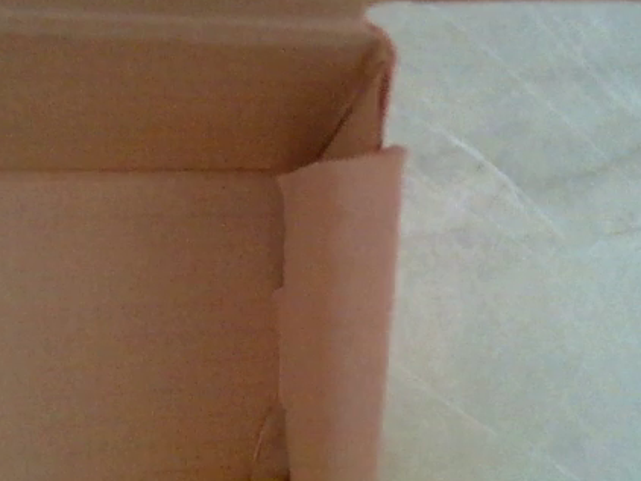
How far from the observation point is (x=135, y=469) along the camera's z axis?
0.09m

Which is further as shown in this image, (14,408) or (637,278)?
(637,278)

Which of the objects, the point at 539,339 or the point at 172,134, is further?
the point at 539,339

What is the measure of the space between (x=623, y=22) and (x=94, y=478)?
0.358 feet

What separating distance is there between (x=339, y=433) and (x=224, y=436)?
3.3 centimetres

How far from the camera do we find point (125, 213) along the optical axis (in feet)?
0.28

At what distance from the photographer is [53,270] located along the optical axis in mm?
82

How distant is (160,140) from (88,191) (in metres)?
0.01

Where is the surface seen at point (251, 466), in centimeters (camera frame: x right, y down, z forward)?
(-1.1, 3.5, 9.0)

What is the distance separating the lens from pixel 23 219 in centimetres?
8.2

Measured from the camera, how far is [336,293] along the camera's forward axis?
0.06m

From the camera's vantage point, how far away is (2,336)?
0.08 meters

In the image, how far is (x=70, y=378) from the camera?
83 millimetres

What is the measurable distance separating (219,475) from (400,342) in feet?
0.12

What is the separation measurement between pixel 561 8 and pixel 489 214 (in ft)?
0.11

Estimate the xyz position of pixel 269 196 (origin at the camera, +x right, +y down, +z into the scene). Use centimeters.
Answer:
(-0.8, -0.6, 8.9)

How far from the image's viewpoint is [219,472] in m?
0.09

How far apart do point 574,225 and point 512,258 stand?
12 mm

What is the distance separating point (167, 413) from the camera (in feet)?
0.28

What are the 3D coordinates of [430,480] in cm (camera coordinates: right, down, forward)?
(1.8, 4.0, 9.8)

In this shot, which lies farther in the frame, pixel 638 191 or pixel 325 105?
pixel 638 191
